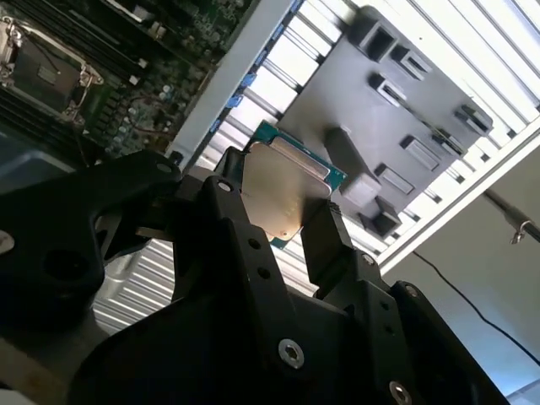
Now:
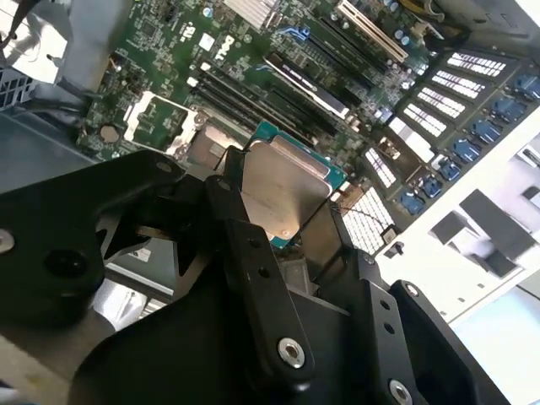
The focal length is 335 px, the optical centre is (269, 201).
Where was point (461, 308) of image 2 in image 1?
hidden
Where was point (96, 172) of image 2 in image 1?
on the gripper
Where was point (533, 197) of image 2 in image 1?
[409, 146]
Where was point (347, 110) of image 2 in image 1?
[142, 11]
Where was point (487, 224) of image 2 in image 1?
[339, 165]
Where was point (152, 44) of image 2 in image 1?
out of view
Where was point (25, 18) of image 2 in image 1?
out of view
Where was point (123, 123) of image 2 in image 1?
out of view
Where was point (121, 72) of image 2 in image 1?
out of view
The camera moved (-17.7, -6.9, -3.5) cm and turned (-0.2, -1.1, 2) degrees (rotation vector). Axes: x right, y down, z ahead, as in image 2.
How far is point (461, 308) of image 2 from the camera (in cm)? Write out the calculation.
Same point in image 1: hidden, so can't triangulate
Depth by eye ≈ 57.9 cm
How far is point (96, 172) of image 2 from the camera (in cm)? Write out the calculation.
Same point in image 1: it moves with the camera, so can't triangulate
Depth by eye ≈ 8.8 cm
